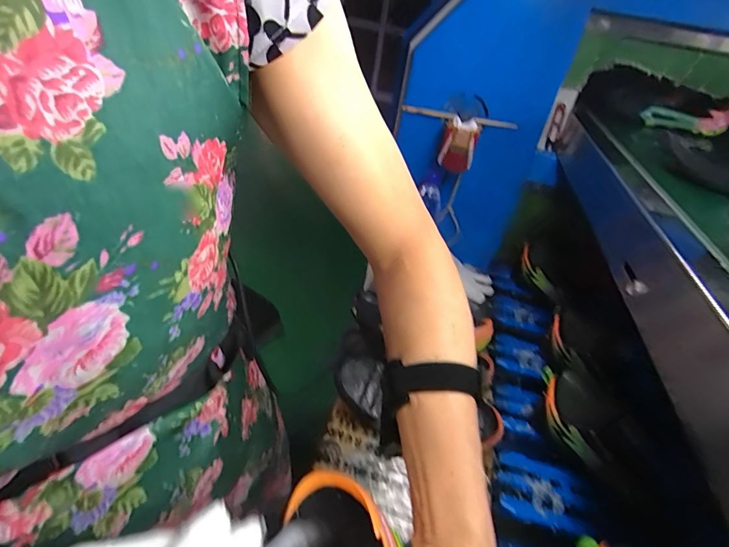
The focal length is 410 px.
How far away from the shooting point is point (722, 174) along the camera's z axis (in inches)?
21.78

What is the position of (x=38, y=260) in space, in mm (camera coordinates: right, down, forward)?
(-110, -4, 140)

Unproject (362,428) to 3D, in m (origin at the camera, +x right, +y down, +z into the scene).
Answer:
(-0.003, 0.227, 0.604)

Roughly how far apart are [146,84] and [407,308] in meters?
0.22

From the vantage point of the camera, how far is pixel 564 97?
809 millimetres

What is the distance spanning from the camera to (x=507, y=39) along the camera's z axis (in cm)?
82.8

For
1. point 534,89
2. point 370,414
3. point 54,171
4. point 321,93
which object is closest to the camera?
point 54,171

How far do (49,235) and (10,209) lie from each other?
0.048ft

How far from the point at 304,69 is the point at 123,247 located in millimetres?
136

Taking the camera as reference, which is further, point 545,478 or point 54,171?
point 545,478

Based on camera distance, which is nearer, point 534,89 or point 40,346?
point 40,346

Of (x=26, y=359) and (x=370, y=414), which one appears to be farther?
(x=370, y=414)

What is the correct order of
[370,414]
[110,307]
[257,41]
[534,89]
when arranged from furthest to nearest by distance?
1. [534,89]
2. [370,414]
3. [257,41]
4. [110,307]

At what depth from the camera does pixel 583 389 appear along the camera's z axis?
61.2cm

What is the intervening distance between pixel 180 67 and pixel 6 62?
0.06 metres

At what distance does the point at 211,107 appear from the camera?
7.57 inches

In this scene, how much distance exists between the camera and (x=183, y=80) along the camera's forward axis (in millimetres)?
174

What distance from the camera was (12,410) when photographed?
155 millimetres

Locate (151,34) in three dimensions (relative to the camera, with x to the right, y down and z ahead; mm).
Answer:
(-81, -91, 158)

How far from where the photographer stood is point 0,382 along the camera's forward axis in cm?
14.6

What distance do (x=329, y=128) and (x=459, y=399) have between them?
19.4 cm

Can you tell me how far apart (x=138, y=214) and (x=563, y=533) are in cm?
66.7

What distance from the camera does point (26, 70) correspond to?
0.12 metres
